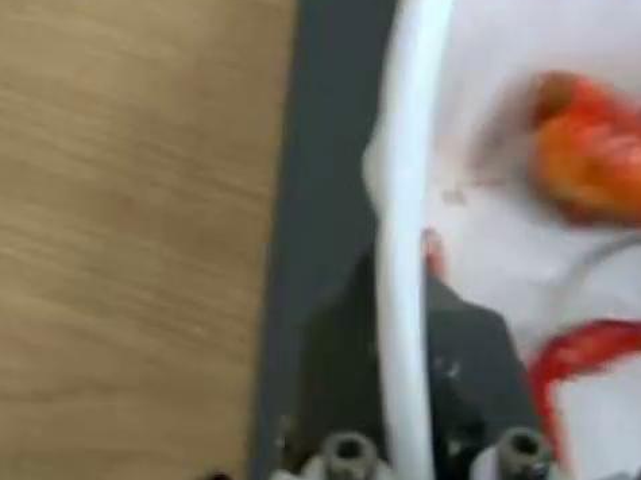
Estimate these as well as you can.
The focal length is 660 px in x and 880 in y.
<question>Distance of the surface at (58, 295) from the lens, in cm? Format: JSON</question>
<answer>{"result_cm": 17}</answer>
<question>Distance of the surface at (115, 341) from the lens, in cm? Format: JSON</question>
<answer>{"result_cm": 17}</answer>
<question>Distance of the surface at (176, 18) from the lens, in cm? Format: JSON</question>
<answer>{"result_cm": 21}</answer>
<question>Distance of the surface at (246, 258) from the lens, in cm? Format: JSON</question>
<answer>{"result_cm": 19}</answer>
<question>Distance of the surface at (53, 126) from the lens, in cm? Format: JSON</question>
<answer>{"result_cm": 19}</answer>
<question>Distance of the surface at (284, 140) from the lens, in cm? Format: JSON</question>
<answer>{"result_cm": 20}</answer>
